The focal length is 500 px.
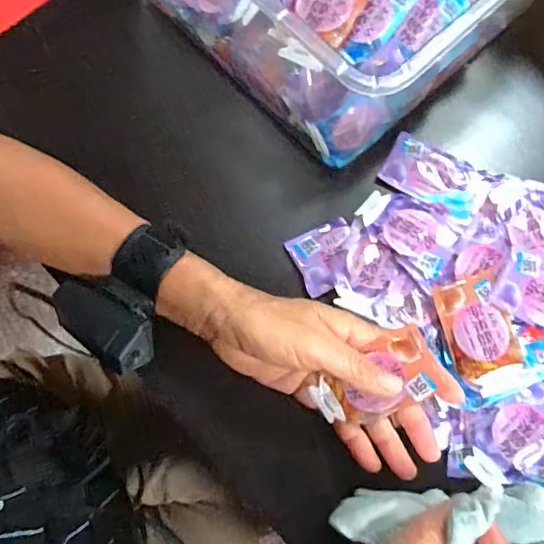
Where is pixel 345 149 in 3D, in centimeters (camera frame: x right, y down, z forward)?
(5.3, -8.8, 36.5)

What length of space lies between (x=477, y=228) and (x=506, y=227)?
0.02m

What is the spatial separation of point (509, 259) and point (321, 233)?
0.437 feet

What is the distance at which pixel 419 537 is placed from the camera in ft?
0.90

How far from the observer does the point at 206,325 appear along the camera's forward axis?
0.32 meters

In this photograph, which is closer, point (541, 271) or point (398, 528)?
point (398, 528)

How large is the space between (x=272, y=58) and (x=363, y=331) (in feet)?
0.66

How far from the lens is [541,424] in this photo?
0.34 meters

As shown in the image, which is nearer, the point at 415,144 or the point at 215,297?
the point at 215,297

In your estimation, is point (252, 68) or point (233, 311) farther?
point (252, 68)

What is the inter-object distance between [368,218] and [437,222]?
5.0cm

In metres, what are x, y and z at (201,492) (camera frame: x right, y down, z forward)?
(-0.068, 0.212, 0.486)

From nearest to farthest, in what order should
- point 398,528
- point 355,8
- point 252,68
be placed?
1. point 398,528
2. point 355,8
3. point 252,68

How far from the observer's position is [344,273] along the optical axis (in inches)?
14.28

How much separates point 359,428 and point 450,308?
0.335 feet

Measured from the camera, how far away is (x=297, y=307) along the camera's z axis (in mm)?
307

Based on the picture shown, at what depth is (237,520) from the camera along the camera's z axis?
0.49 metres

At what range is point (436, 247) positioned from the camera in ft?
1.19

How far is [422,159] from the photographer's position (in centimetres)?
39.3

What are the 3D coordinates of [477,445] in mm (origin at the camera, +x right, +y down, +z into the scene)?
(136, 115, 334)

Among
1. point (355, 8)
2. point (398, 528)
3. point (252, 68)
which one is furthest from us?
point (252, 68)

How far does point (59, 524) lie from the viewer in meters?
0.37

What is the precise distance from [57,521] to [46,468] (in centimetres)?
3.9
